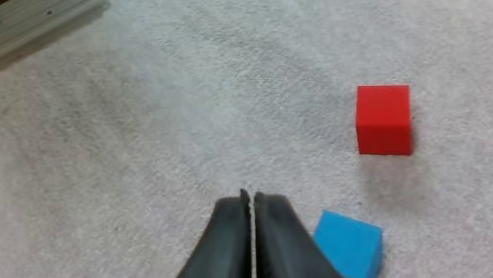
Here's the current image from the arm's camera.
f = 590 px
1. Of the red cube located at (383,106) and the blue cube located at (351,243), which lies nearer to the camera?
The blue cube
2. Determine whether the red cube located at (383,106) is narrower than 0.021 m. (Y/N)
N
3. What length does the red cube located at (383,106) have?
0.052 m
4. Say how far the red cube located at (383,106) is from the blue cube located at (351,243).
0.112 m
